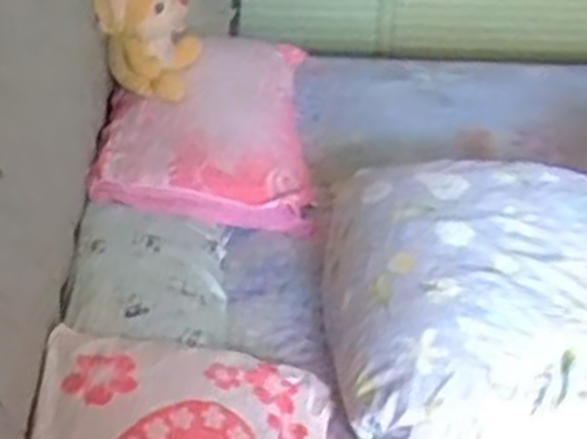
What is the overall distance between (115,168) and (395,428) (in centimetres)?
83.2

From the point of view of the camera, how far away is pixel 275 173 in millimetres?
2104

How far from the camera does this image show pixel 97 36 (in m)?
1.953

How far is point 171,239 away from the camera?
1.818 meters

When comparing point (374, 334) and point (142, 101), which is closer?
point (374, 334)

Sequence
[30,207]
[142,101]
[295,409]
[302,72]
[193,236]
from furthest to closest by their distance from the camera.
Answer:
[302,72], [142,101], [193,236], [295,409], [30,207]

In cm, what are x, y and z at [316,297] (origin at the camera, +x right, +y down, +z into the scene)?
(4.3, 14.8, 178.1)

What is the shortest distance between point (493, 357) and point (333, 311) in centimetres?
33.9

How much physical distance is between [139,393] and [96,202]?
553mm

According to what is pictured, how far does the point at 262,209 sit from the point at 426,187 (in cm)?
38.6

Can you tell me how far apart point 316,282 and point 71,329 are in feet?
1.554

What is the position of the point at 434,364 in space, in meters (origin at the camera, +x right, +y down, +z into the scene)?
(0.218, 0.224, 1.456)

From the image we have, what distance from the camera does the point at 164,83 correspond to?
213.8 cm

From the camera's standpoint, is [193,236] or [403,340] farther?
[193,236]

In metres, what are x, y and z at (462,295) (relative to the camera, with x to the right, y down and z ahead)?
(0.277, 0.124, 1.543)

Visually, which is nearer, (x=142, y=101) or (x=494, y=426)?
(x=494, y=426)

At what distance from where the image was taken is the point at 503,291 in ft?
5.159

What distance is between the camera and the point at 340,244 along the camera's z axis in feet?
5.947

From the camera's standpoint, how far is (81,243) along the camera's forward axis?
177.0cm

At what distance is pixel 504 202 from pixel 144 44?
2.839ft

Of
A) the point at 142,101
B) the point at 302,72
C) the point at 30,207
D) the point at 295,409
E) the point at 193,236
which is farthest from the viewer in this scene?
the point at 302,72

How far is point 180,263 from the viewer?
5.787 ft

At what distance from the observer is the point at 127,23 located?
1991 millimetres
